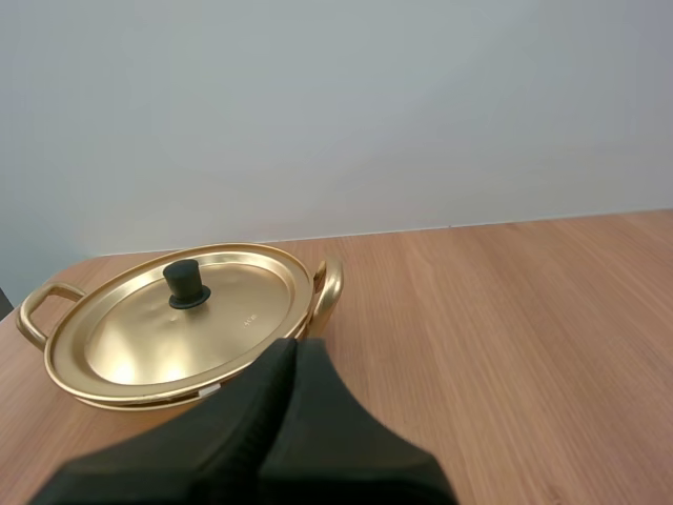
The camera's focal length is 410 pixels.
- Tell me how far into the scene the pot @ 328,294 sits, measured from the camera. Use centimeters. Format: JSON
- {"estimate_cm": 24.8}
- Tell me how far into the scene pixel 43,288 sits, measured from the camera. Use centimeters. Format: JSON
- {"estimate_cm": 27.7}
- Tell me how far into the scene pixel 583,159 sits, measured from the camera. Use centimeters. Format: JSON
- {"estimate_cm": 45.9}
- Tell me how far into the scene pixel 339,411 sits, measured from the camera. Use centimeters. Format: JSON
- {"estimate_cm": 7.4}
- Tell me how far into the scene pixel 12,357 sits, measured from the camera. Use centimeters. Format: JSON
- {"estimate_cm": 35.3}
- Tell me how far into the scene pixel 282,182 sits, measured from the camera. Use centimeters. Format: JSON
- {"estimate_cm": 46.8}
